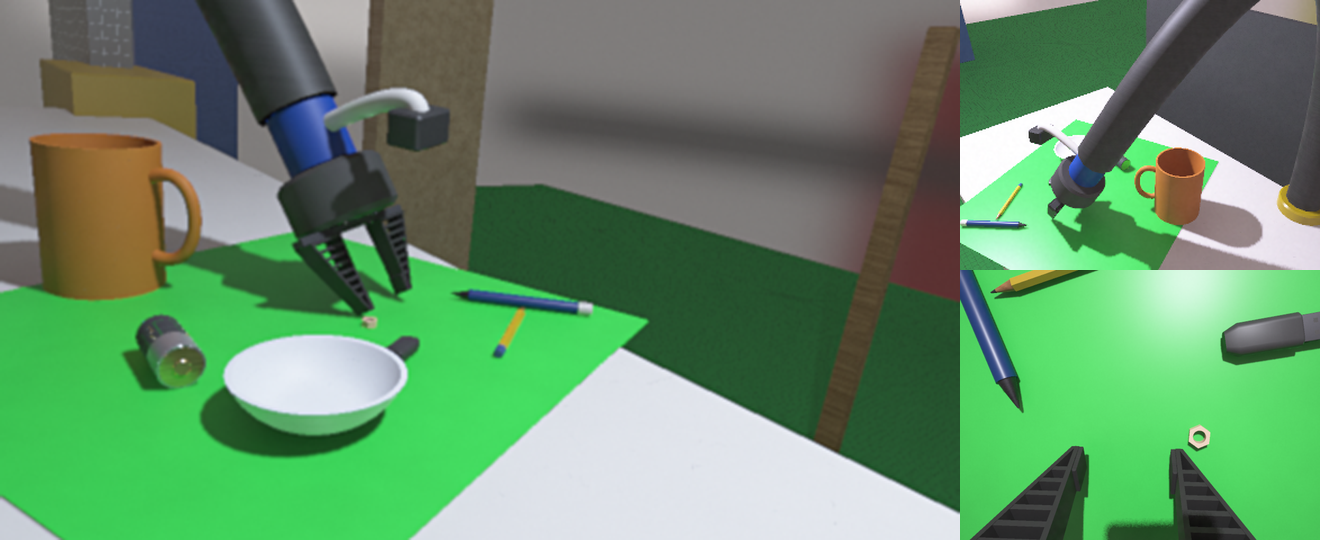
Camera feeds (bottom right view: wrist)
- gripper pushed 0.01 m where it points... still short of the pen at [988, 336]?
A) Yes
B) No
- A
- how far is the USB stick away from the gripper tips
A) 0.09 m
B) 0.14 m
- A
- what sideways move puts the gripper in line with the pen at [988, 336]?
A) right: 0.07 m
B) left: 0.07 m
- B
